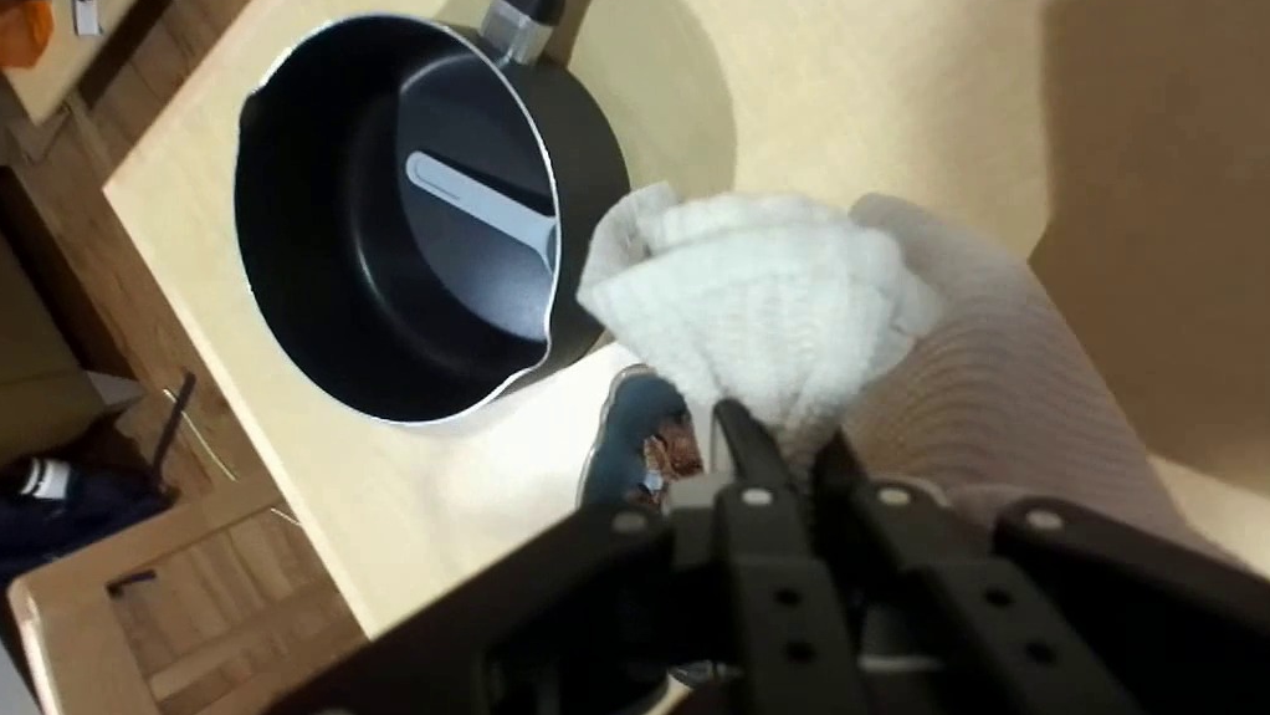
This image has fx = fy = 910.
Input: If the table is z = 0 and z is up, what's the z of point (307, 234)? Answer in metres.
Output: 0.049 m
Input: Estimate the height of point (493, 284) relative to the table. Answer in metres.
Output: 0.000 m
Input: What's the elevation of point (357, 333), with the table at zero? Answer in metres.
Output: 0.048 m
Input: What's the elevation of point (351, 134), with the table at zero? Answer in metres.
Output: 0.020 m
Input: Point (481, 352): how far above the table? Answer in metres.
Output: 0.015 m
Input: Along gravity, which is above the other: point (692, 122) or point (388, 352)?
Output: Point (388, 352)
